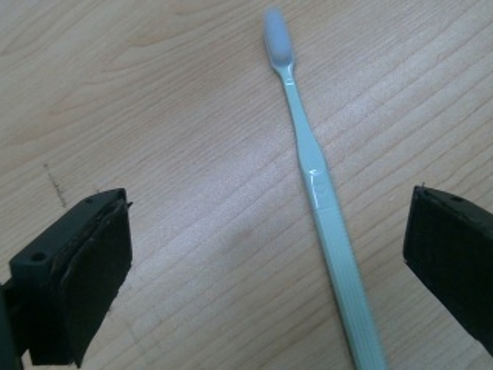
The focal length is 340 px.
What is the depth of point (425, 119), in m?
0.159
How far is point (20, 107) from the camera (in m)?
0.202
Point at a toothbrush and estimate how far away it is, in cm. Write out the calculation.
Pixel: (333, 236)
Endpoints: (309, 193), (333, 186)
Size in the image = √((333 − 309)² + (193 − 186)²) = 25 px
Actual size ≈ 1.2 cm
Depth = focal length × actual size / size in the image = 340 × 1.2 / 25 = 16.3 cm
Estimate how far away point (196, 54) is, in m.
0.186
